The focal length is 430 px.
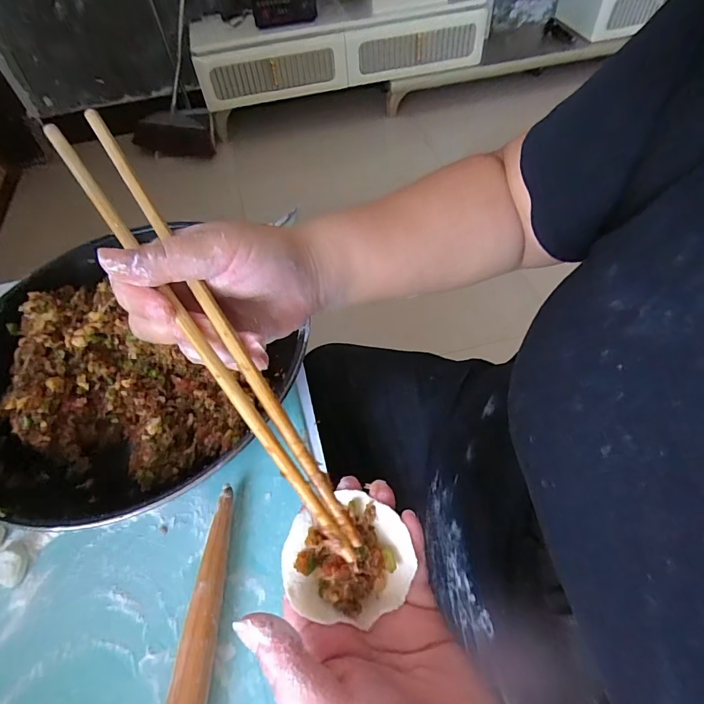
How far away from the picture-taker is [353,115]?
186.4cm

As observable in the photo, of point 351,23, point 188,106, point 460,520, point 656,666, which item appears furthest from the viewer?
point 188,106

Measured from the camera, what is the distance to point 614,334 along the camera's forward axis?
18.1cm

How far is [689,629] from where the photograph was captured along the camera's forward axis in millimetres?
134

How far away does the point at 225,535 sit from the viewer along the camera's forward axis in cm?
34.5

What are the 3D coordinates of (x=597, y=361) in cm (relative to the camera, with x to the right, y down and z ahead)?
(10.5, 0.4, 18.3)

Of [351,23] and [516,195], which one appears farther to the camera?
[351,23]

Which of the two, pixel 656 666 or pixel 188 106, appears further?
pixel 188 106

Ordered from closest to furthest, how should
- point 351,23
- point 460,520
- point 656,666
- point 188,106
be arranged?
point 656,666 → point 460,520 → point 351,23 → point 188,106

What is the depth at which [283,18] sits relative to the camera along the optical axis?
155.8 centimetres

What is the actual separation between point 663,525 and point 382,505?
0.115 m

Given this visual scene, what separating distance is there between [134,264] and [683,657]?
0.252 m

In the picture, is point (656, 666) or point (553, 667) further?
point (553, 667)

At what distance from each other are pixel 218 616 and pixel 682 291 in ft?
1.109

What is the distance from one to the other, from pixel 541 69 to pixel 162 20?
5.209 feet

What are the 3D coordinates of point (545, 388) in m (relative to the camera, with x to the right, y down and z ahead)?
(0.093, 0.018, 0.205)

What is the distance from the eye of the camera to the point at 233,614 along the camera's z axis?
0.320 metres

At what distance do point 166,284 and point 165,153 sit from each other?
199.0cm

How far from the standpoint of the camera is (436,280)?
1.020 ft

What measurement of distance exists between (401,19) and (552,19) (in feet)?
2.530

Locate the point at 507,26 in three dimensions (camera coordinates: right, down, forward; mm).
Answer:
(744, -1556, 2051)

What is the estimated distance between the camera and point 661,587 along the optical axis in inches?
5.66

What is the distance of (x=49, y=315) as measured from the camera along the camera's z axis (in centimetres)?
41.7
